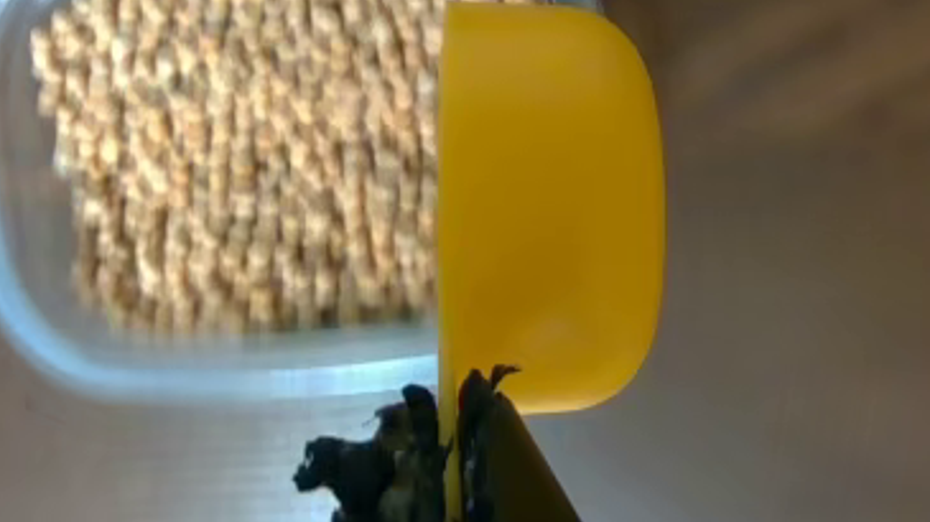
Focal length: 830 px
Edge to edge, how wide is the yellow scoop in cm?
3.1 cm

